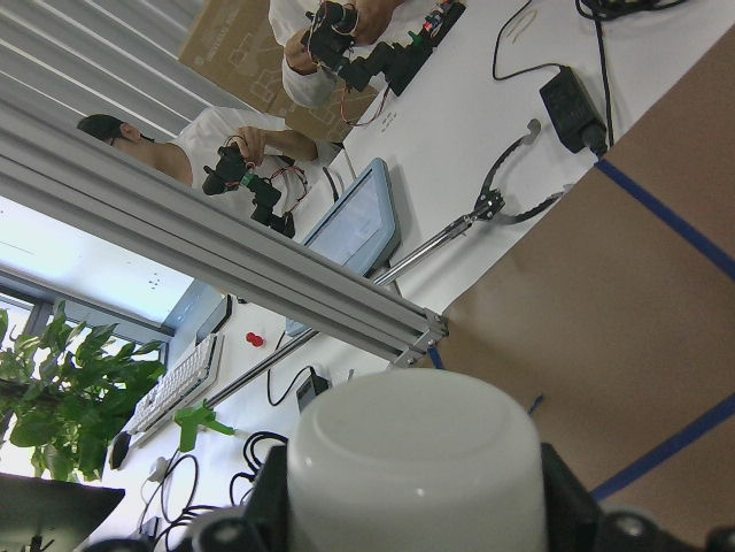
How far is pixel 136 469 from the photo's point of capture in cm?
134.0

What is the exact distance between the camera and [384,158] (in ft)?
3.231

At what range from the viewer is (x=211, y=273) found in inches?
17.57

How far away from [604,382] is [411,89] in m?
0.746

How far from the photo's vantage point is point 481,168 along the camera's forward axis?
29.27 inches

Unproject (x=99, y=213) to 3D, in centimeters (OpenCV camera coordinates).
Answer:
(-20.3, -4.4, 39.2)

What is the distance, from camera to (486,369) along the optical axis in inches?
19.53

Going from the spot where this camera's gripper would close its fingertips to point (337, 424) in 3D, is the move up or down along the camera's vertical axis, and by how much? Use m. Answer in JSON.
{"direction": "up", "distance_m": 0.024}

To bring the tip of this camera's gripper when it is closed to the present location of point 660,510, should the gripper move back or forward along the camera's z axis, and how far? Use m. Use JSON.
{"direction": "forward", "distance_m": 0.179}

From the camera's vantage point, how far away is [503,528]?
0.357ft

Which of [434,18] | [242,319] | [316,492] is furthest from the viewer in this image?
[242,319]

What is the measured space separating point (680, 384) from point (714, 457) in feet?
0.166

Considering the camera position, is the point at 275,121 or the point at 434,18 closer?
the point at 434,18

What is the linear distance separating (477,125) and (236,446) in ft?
2.289

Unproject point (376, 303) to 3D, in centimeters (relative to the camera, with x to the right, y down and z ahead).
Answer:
(0.2, 2.9, 50.7)

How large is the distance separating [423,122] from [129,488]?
113.1 cm

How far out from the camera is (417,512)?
4.03 inches

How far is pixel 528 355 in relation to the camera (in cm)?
46.6

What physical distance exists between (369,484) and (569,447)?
345 mm

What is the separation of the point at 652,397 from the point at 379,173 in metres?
0.617

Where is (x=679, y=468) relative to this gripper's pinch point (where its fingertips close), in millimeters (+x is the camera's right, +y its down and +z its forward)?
(186, 66, 181)

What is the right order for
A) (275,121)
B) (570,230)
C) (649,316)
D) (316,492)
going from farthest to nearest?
(275,121), (570,230), (649,316), (316,492)

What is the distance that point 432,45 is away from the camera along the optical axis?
3.269ft

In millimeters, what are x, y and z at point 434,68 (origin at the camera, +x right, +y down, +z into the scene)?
(110, -371, 966)

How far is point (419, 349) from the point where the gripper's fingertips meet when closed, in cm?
39.2

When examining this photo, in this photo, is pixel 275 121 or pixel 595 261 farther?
pixel 275 121

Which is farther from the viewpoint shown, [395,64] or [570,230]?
[395,64]
